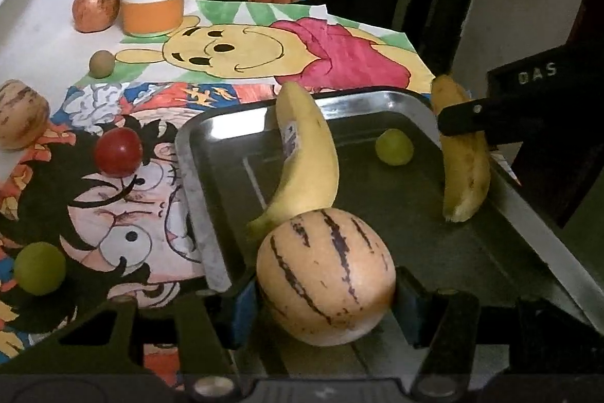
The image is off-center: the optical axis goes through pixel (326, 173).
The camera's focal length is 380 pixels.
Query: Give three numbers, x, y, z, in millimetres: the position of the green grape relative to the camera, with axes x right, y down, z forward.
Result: [47, -24, 256]
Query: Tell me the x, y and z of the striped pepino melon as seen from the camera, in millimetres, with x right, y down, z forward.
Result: [0, 29, 116]
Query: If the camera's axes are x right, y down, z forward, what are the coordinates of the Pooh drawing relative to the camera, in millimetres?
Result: [-60, -143, 406]
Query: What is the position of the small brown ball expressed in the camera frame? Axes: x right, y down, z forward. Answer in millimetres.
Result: [-211, -112, 306]
